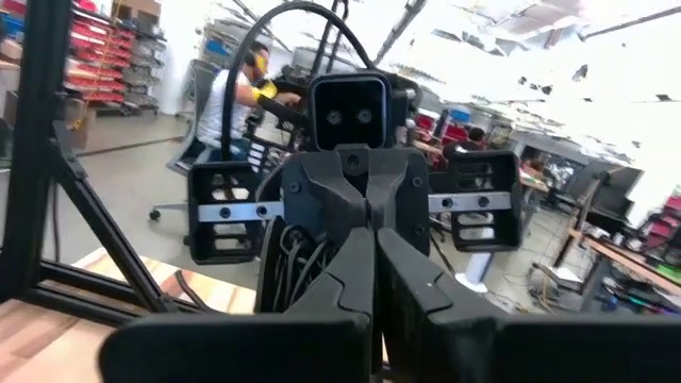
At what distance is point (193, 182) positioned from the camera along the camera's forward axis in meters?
0.19

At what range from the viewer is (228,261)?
195 mm

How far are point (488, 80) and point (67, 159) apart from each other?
512.6 centimetres

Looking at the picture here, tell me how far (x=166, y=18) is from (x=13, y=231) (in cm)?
507.3

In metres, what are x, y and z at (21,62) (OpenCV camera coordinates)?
(-0.375, -0.149, 0.401)

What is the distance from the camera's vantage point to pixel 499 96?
4.73m

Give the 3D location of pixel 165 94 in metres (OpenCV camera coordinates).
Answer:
(-2.455, -1.330, 4.802)

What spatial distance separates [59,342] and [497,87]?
523.2 centimetres

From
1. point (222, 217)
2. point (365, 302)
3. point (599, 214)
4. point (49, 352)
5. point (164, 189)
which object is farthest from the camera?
point (599, 214)

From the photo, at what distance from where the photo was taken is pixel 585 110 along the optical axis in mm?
4364

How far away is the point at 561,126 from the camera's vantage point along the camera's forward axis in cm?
453.9

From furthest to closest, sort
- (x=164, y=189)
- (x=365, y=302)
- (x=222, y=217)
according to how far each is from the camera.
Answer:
1. (x=164, y=189)
2. (x=222, y=217)
3. (x=365, y=302)

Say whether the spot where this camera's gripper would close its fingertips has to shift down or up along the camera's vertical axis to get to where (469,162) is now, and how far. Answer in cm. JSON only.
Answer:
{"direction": "up", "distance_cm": 3.4}

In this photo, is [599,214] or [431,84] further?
[431,84]

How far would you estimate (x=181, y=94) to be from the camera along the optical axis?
4.80m

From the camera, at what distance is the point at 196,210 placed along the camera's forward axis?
0.627 feet

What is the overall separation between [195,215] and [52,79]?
0.39 meters

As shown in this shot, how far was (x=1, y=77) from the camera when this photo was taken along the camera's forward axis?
7.960 feet

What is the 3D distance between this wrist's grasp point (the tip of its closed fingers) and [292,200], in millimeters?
77

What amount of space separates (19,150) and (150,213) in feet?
7.33

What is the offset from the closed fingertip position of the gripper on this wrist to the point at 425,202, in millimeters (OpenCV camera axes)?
(34, -11, 69)

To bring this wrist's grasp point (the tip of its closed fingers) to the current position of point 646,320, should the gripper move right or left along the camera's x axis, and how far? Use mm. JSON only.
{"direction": "right", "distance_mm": 21}

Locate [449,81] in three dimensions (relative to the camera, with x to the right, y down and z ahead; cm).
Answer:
(153.8, -149.4, 476.4)

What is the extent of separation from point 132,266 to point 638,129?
5.12m

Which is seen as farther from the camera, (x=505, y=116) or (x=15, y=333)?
(x=505, y=116)

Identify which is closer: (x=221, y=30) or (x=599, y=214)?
(x=599, y=214)

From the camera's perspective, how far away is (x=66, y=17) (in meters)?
0.40
